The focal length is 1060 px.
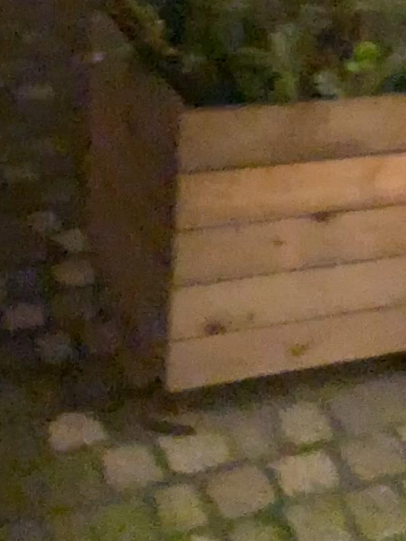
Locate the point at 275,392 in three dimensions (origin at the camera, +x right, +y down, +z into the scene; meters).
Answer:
(0.12, 0.20, 1.84)

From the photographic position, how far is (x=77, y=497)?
1658 mm

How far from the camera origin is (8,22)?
3.16m

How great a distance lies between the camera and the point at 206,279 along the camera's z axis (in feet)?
5.34

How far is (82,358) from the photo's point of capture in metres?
1.91

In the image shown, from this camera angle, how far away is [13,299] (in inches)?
80.1

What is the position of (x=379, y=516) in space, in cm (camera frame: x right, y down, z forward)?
(26, 36, 164)

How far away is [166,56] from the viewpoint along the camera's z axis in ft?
5.58

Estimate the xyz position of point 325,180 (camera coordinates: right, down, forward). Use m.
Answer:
(0.18, -0.14, 1.61)

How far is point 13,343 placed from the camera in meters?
1.94

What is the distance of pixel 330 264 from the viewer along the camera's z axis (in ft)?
5.55

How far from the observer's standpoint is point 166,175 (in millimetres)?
1575
